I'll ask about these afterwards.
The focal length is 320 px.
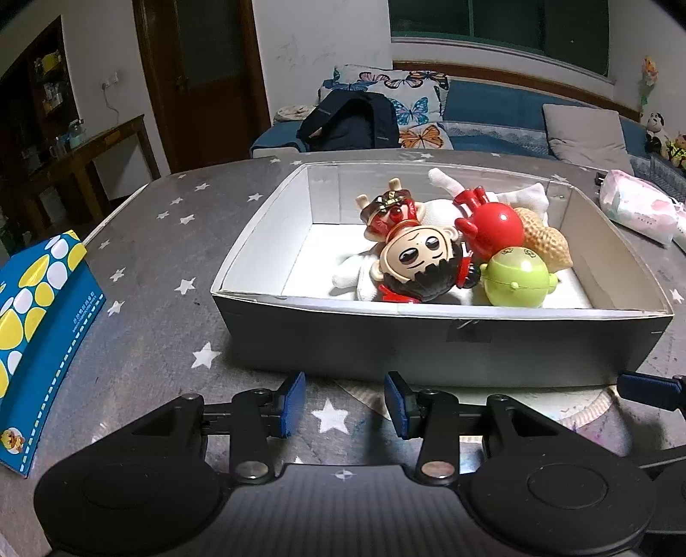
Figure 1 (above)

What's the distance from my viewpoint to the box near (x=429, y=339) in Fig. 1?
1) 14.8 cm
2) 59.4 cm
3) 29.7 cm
1) 14.8 cm
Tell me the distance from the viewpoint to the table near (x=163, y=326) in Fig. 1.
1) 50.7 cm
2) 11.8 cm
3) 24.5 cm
3) 24.5 cm
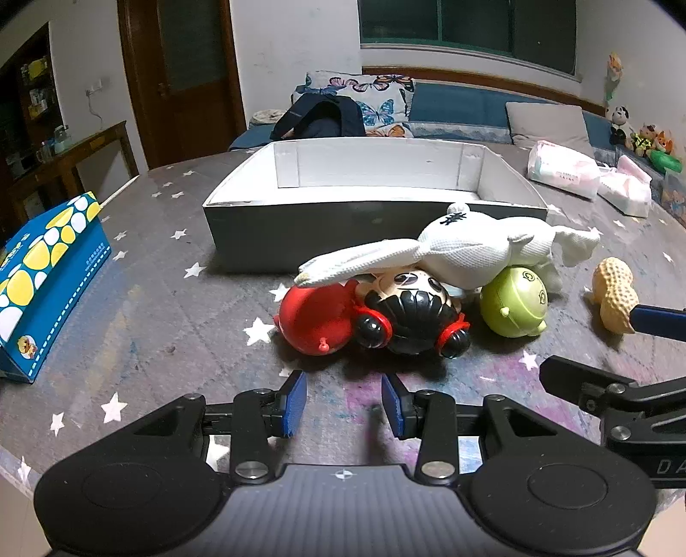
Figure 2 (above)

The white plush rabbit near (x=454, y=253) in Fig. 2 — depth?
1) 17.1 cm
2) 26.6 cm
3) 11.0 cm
1) 17.1 cm
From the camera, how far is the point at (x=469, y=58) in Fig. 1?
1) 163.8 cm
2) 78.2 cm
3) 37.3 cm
1) 163.8 cm
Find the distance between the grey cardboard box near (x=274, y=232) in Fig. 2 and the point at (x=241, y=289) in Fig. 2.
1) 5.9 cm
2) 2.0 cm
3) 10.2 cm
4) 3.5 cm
1) 5.9 cm
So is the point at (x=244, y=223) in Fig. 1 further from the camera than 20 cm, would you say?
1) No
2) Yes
2) Yes
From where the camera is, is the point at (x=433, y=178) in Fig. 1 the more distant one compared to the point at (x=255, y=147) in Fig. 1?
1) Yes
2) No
2) No
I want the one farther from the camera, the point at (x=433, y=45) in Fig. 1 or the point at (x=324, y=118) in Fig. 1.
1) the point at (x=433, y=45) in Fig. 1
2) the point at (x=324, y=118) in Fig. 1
1) the point at (x=433, y=45) in Fig. 1
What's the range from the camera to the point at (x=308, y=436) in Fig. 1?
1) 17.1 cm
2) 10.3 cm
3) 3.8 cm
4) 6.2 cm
1) 17.1 cm
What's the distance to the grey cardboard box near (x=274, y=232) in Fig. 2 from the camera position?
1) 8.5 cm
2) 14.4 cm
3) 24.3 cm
3) 24.3 cm
